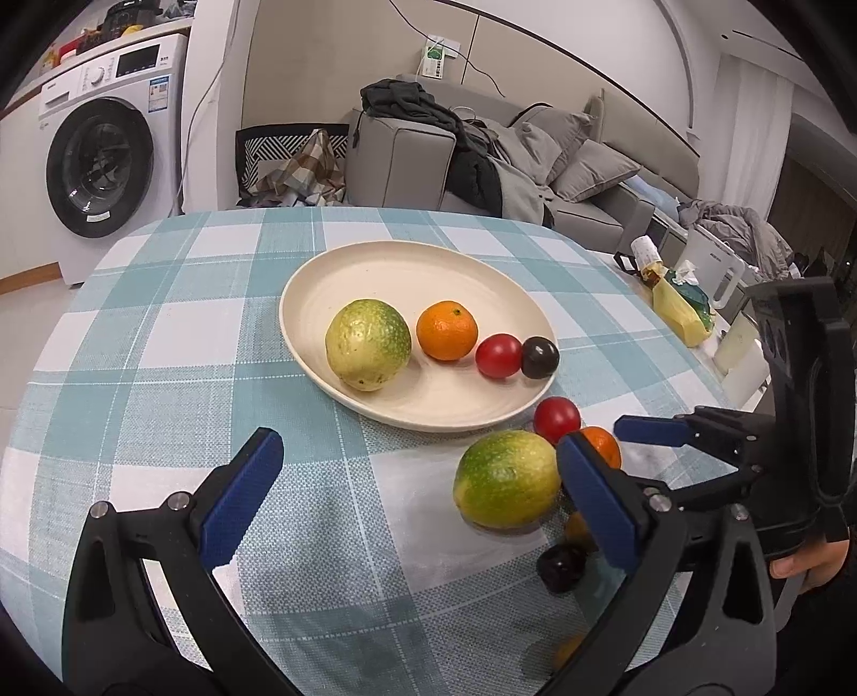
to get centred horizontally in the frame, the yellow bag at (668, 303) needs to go left.
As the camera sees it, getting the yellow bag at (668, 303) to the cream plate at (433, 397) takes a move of 49.8 cm to the left, 10.4 cm down and 33.1 cm back.
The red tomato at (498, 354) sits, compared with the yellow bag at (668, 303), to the left in the photo.
